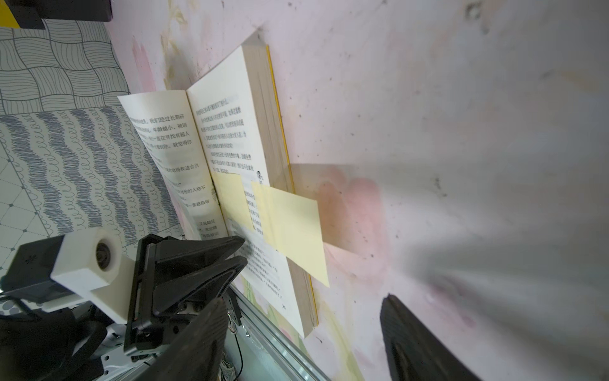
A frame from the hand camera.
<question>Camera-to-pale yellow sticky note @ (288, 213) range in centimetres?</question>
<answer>13.5 centimeters</answer>
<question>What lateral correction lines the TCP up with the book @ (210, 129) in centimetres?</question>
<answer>left 8.6 centimeters</answer>
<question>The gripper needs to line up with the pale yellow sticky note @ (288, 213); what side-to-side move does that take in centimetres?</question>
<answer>left 0.9 centimeters</answer>
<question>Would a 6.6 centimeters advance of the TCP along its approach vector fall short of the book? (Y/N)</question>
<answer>Y</answer>
